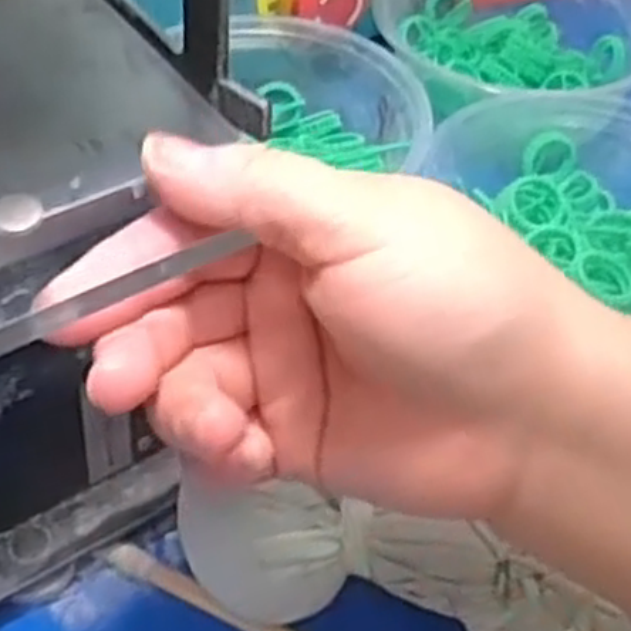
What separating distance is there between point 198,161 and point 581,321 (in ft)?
0.295

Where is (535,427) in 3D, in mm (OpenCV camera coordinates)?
(46, 22, 219)

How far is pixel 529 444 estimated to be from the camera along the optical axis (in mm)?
221

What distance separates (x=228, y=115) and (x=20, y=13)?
0.237ft

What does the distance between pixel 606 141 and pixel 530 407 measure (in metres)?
0.252

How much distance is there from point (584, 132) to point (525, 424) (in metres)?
0.260

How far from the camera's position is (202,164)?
0.731 feet

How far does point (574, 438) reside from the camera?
221 mm

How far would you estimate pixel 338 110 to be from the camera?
460 millimetres

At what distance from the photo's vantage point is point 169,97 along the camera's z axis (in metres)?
0.264

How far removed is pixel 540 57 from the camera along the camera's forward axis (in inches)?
18.39

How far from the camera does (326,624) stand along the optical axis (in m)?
0.329

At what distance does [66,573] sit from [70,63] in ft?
0.520

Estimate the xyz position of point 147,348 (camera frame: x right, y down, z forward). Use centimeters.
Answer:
(-3.6, 0.7, 22.4)

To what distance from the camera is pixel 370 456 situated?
9.63 inches

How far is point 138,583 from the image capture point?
0.337m

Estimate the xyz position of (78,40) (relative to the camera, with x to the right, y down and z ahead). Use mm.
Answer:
(-66, -76, 279)
